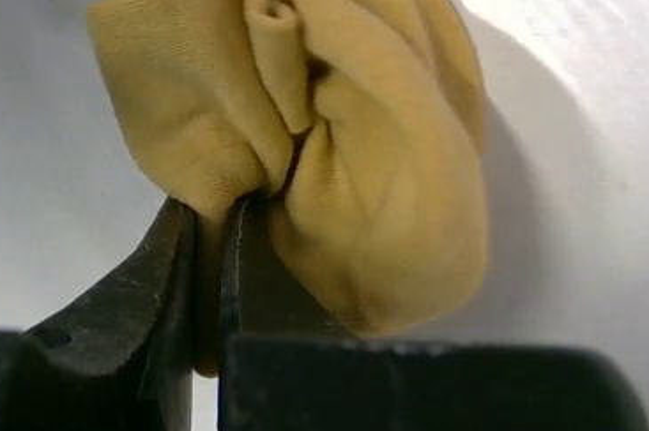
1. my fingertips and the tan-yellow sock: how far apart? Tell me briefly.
Close to 40 mm.
